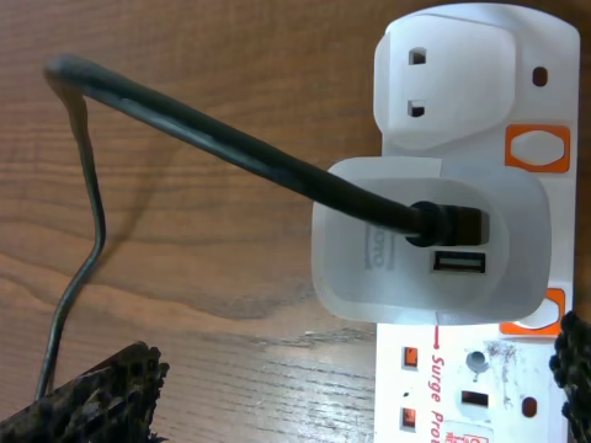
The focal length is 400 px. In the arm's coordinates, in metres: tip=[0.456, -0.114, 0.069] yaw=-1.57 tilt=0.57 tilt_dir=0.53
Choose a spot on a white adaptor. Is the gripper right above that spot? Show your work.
White adaptor: at (477, 60)
Spot straight below the gripper: (388, 322)
Gap right in the picture ≈ 0.032 m
Gap up in the picture ≈ 0.090 m
Picture right, in the arm's axes = (cos(yaw), sin(yaw)) = (cos(-1.57), sin(-1.57)) = (0.001, -1.000)
Picture up, in the arm's axes = (-sin(yaw), cos(yaw)) = (1.000, 0.001)
Move = gap right × picture right + gap up × picture up = 0.032 × (0.001, -1.000) + 0.090 × (1.000, 0.001) = (0.090, -0.032) m
Goal = tip + move = (0.456, -0.114) + (0.090, -0.032) = (0.546, -0.146) m
Distance to move = √(0.090² + (-0.032)²) = 0.096 m
Lined up (within 0.02 m)? 0.096 ≥ 0.02, so no
